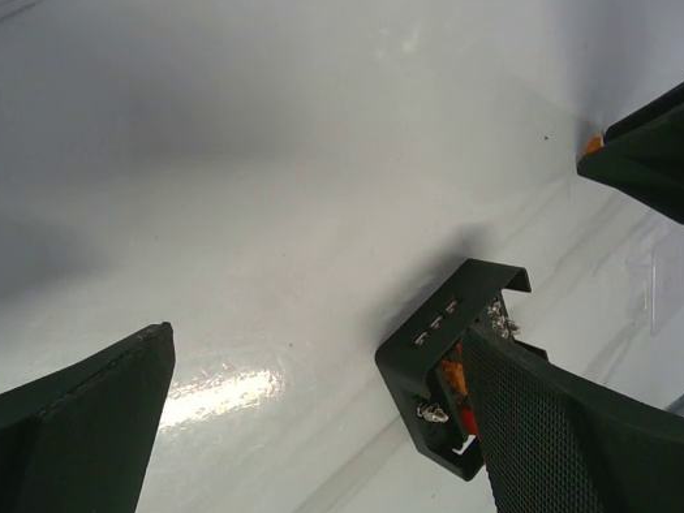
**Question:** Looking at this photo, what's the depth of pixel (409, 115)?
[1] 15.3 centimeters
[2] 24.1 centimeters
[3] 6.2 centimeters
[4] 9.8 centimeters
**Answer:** 2

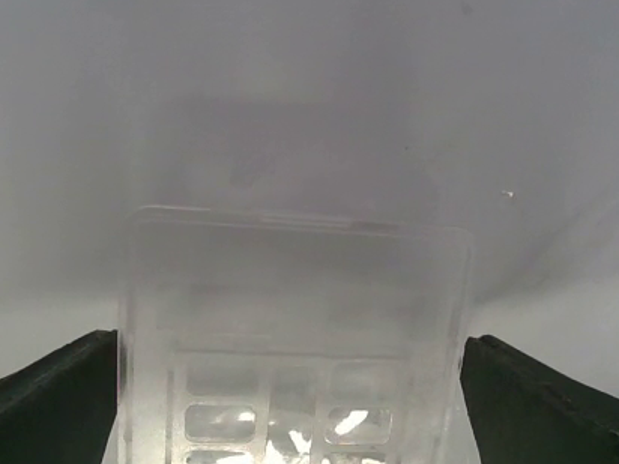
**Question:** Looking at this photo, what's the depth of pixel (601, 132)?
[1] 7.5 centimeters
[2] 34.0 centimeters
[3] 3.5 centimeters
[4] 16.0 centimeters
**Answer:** 4

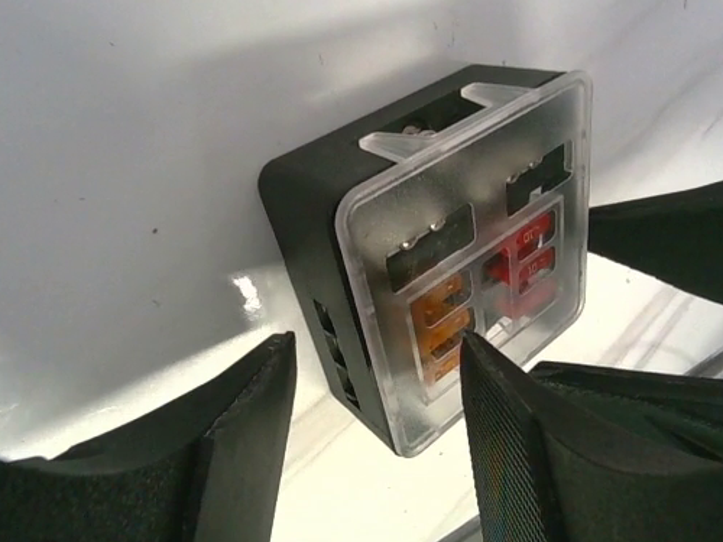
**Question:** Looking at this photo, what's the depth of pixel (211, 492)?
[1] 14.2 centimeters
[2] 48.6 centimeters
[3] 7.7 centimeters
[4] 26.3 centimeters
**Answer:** 3

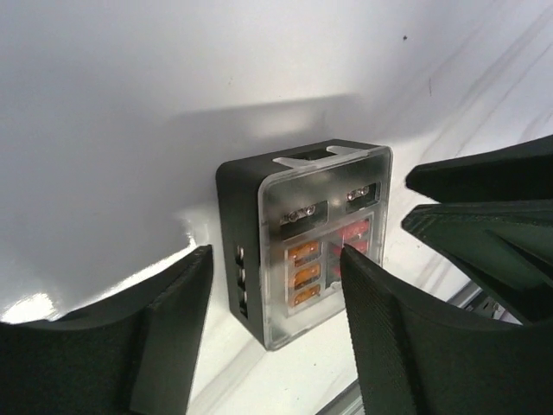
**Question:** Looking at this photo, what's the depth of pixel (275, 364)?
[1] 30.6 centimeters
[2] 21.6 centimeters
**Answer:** 2

